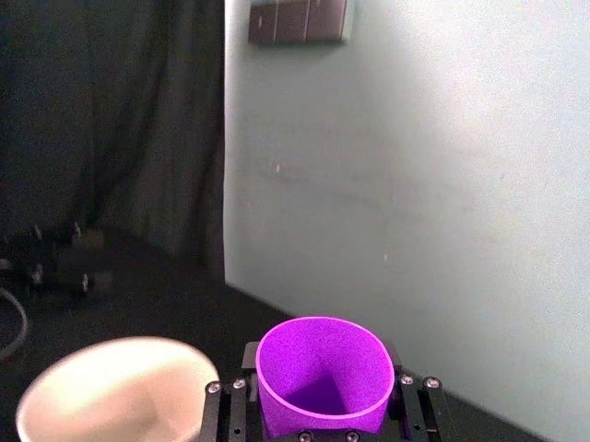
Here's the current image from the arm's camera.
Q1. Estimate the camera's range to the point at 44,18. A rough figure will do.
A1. 68 centimeters

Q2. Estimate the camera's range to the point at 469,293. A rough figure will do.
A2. 68 centimeters

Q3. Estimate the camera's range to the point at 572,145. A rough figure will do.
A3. 56 centimeters

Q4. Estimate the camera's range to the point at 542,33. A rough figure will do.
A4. 57 centimeters

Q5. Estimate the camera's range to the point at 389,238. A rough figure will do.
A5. 76 centimeters

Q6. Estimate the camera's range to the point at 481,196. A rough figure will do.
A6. 65 centimeters

